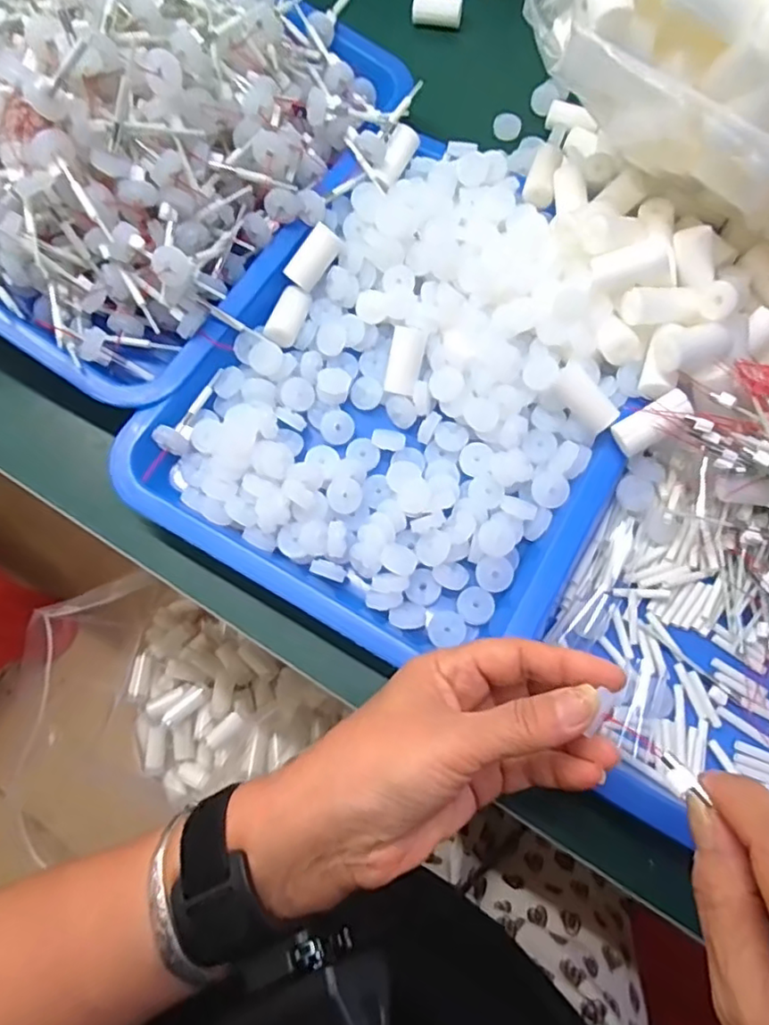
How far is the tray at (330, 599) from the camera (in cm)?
36.4
